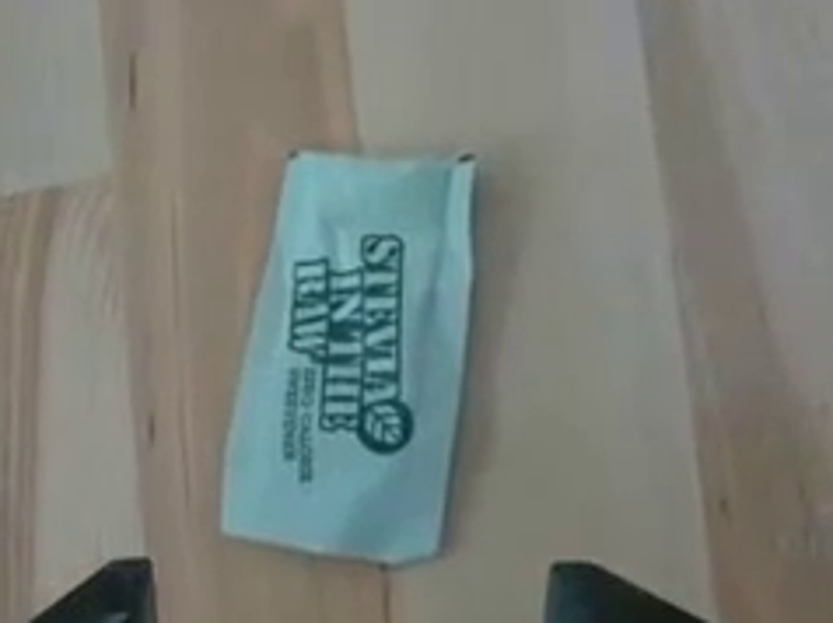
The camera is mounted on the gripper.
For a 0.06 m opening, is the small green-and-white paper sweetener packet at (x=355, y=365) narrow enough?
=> Yes
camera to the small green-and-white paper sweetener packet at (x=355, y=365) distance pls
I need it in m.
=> 0.174 m
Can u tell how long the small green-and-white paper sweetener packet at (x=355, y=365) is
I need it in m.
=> 0.061 m
